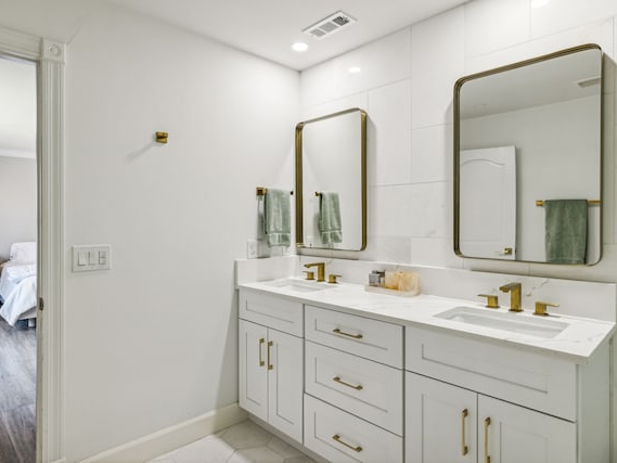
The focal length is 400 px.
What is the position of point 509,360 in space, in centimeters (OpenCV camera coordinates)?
(68, 44, 137)

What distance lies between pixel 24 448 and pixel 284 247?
74.7 inches

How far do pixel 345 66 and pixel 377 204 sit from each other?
3.05ft

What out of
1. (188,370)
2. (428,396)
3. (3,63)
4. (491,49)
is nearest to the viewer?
(428,396)

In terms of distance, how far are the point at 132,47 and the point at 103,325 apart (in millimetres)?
1423

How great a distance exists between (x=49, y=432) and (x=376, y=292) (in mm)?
1712

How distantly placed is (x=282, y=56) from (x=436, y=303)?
1822 mm

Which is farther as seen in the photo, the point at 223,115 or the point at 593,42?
the point at 223,115

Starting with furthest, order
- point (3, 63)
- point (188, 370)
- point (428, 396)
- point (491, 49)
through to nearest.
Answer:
point (3, 63) → point (188, 370) → point (491, 49) → point (428, 396)

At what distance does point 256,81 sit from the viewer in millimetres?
2625

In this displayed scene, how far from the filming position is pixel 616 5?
1.60 metres

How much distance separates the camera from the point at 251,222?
103 inches

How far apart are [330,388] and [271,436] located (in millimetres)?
681

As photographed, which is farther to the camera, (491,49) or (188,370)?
(188,370)

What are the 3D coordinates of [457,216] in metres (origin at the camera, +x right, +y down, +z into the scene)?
(0.75, -0.08, 2.04)

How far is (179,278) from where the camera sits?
226cm

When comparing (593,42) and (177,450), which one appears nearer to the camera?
(593,42)

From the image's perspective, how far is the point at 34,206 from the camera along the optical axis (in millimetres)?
6775

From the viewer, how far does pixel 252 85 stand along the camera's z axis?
8.53ft

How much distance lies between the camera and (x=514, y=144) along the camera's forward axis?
1.84m

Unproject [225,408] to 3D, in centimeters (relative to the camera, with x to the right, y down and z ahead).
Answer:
(-51, 108, 246)

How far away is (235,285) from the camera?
8.29ft

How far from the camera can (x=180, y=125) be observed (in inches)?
88.9
